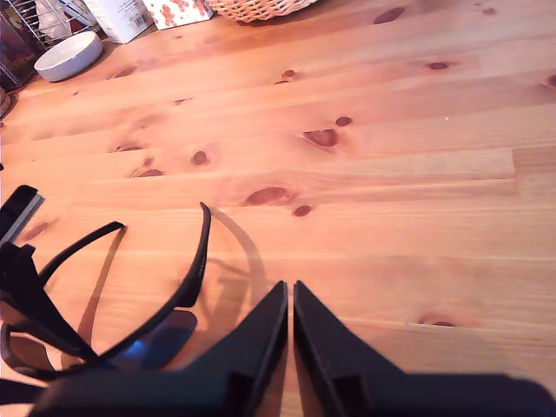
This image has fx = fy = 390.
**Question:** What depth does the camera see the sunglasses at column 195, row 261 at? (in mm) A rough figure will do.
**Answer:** 313

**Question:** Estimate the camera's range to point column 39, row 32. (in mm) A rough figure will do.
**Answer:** 845

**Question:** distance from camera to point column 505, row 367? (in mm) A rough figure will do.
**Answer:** 204

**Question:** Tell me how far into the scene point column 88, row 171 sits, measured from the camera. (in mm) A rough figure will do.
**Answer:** 470

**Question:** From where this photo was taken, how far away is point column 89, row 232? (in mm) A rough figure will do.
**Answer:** 389

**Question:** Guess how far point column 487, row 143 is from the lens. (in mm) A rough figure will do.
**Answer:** 305

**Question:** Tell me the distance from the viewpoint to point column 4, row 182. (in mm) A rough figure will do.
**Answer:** 518

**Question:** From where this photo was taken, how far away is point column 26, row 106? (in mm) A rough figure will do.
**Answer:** 696

